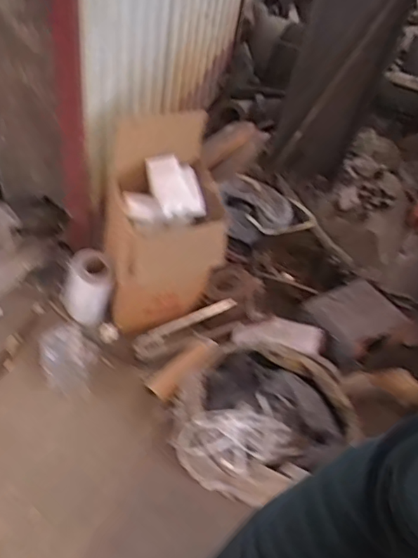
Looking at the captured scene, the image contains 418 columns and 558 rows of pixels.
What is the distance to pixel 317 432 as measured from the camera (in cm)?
145.3

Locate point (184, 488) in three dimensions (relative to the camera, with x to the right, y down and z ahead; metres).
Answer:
(-0.074, 0.608, 1.481)

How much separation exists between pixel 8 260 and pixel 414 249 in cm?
157.0

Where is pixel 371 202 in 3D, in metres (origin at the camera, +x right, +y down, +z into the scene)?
(0.623, -0.291, 2.195)

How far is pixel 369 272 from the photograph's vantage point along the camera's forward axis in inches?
83.62

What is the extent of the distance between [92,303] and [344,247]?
1016 millimetres

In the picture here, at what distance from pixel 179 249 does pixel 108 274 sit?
0.772 ft

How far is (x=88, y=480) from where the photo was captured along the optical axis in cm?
145.8

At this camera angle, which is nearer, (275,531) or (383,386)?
(275,531)

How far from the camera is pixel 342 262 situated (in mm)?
2057

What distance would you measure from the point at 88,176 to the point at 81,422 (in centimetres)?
76.5

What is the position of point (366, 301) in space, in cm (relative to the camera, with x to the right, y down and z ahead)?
(49.9, 8.2, 178.7)

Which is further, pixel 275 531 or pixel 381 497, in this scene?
pixel 275 531

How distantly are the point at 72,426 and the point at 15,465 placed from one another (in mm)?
201

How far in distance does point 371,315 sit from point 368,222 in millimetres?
529

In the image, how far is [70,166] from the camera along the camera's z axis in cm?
162.6

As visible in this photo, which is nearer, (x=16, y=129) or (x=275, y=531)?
(x=275, y=531)

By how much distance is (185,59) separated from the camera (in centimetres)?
203.0

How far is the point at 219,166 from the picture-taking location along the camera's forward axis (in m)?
2.04

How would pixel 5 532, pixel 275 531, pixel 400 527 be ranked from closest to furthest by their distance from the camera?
pixel 400 527 < pixel 275 531 < pixel 5 532

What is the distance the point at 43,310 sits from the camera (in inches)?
66.81

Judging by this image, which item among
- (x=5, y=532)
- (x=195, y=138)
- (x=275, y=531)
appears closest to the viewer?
(x=275, y=531)

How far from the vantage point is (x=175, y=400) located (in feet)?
5.21
